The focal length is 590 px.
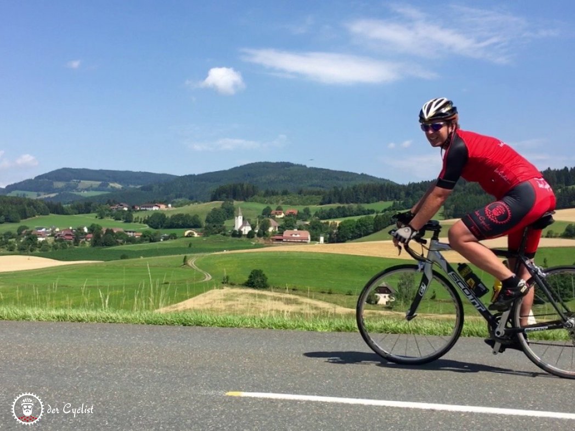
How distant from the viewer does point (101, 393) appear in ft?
12.8

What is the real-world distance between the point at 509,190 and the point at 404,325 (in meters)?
1.66

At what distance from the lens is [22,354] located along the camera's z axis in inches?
198

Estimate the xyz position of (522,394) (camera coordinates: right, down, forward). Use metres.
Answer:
(1.58, 1.21, 3.97)

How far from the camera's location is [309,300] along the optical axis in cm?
2030

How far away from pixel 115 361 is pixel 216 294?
1609 cm

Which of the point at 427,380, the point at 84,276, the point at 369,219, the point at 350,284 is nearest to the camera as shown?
the point at 427,380

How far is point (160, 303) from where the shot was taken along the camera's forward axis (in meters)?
8.53

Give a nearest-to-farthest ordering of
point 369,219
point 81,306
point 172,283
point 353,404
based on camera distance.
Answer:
point 353,404
point 81,306
point 172,283
point 369,219

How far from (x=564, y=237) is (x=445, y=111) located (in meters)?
53.9

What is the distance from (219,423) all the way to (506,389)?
6.74 ft

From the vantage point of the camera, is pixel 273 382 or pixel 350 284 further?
pixel 350 284

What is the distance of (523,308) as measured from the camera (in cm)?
483

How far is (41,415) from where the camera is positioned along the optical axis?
3.45 meters

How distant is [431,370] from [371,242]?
61.9m

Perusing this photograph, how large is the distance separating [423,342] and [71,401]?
2.99 metres

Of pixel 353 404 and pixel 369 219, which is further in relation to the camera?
pixel 369 219

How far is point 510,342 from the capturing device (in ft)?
15.8

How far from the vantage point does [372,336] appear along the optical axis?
530 cm

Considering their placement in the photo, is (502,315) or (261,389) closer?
(261,389)

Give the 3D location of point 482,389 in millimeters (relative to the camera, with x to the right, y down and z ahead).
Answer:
(1348, 1200, 4078)

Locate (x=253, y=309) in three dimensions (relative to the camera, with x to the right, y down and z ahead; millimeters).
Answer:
(-540, 1505, 9438)

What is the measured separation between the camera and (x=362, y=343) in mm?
5777
